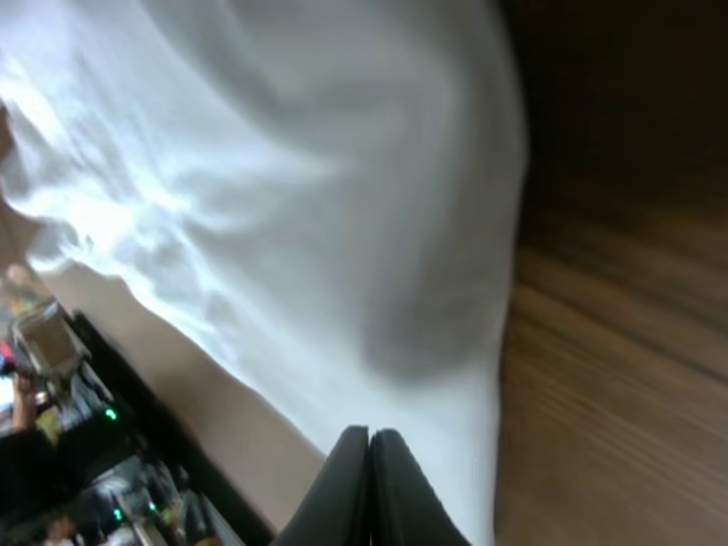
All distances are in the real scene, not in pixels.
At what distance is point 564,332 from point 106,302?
475 millimetres

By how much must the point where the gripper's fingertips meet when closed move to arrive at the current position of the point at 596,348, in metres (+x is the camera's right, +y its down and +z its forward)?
(0.050, -0.018, 0.011)

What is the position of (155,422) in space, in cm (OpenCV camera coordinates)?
(-21.1, 15.1, 49.9)

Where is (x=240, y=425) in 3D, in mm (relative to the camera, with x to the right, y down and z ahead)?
(-82, 102, 329)

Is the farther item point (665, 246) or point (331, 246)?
point (331, 246)

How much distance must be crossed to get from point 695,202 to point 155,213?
20.8cm

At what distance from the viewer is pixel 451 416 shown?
0.15 meters

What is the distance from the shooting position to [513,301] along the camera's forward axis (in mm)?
118

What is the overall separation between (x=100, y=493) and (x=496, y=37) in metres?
0.55

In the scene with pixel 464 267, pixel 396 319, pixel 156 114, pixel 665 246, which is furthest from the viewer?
pixel 156 114

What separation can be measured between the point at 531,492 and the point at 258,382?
0.399ft

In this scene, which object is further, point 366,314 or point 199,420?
point 199,420

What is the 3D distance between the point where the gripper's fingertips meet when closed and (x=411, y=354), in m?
0.05

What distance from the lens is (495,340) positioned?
128 millimetres

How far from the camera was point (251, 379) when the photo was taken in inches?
8.66

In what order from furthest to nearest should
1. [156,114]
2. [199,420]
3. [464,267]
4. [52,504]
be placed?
[52,504] → [199,420] → [156,114] → [464,267]

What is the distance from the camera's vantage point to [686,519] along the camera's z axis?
0.11m

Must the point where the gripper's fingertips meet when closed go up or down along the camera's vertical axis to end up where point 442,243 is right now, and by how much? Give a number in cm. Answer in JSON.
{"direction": "up", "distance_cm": 4.2}

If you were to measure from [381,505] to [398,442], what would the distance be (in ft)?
0.06

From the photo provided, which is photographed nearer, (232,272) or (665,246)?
(665,246)

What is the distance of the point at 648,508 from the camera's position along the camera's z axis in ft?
0.37

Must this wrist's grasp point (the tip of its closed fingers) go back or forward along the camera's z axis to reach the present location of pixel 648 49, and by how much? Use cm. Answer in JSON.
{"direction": "back", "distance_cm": 1.8}

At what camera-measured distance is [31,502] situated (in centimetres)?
42.5

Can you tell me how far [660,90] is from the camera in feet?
0.26

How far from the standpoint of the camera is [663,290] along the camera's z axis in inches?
3.57

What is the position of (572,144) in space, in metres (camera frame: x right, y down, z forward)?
(0.039, -0.024, 0.092)
